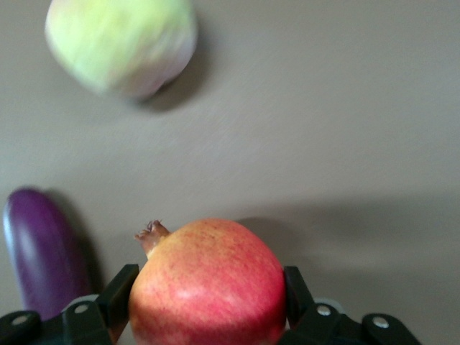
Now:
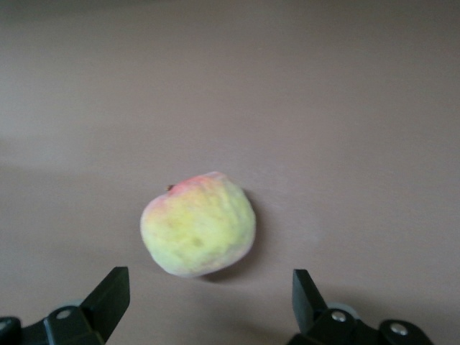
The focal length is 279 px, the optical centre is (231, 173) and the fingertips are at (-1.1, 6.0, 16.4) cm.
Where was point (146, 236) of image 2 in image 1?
[57, 36]
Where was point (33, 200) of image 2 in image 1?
out of view
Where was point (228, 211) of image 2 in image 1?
out of view
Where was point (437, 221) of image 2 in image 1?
out of view
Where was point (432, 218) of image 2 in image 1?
out of view
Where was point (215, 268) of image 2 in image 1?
[155, 65]
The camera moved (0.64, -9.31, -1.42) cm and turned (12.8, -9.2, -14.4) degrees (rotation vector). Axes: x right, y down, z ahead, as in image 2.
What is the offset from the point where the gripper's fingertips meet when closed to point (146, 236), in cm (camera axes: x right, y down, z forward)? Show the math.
Match in image 1: (57, 36)
Lens distortion: small
With the camera's turn undone = (57, 36) rotated by (-12.8, 9.2, 14.4) degrees = (151, 86)
Parallax in y = 86 − 236 = -150 px
Pixels from centre = 86 − 173 = -87 px
Depth = (focal length × move down − pixels from centre × move ahead) ÷ parallax = (279 × (-9.31) − (-87) × (-1.42)) ÷ (-150) = (-2597.49 − 123.54) ÷ (-150) = -2721.03 ÷ (-150) = 18.1 cm
Right of the camera = (x − centre x) × depth ÷ focal length = (146 − 231) × 18.1 ÷ 279 = -5.5 cm
Down from the camera = (y − centre y) × depth ÷ focal length = (236 − 173) × 18.1 ÷ 279 = 4.1 cm
Offset = (right, down, depth) − fingertips = (-5.5, 4.1, 18.1) − (-1.1, 6.0, 16.4) = (-4.4, -1.9, 1.7) cm
Would the fingertips close on that exact spot? no
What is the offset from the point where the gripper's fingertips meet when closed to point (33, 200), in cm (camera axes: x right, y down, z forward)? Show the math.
Match in image 1: out of view, so can't triangulate
Estimated depth ≈ 30.8 cm
Right of the camera ≈ -22.2 cm
Down from the camera ≈ 3.1 cm
Offset = (right, down, depth) − fingertips = (-22.2, 3.1, 30.8) − (-1.1, 6.0, 16.4) = (-21.1, -2.9, 14.4) cm
Would the fingertips close on that exact spot? no
